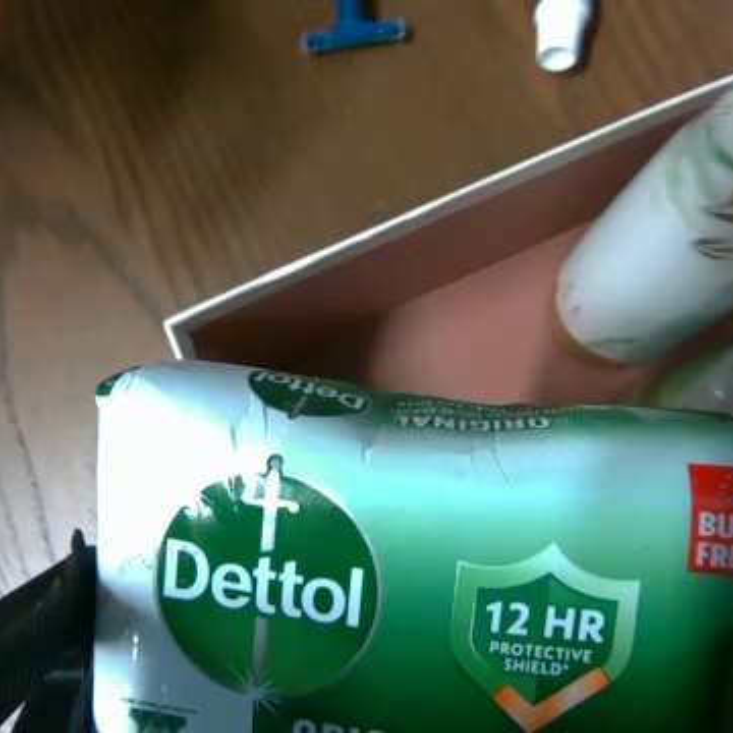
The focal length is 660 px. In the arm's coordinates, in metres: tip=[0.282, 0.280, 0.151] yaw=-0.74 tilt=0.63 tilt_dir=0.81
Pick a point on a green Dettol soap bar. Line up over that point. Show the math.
Green Dettol soap bar: at (402, 562)
Spot straight below the gripper: (414, 606)
Error right in the picture ≈ -0.002 m
Error up in the picture ≈ 0.008 m
Picture right, in the arm's axes = (cos(yaw), sin(yaw)) = (cos(-0.74), sin(-0.74)) = (0.738, -0.674)
Picture up, in the arm's axes = (-sin(yaw), cos(yaw)) = (0.674, 0.738)
Move = error right · picture right + error up · picture up = -0.002 · (0.738, -0.674) + 0.008 · (0.674, 0.738) = (0.004, 0.007) m
Target = tip + move = (0.282, 0.280) + (0.004, 0.007) = (0.286, 0.287) m
Length of the move = √(0.004² + 0.007²) = 0.008 m
Already lined up (within 0.02 m)? 0.008 < 0.02, so yes
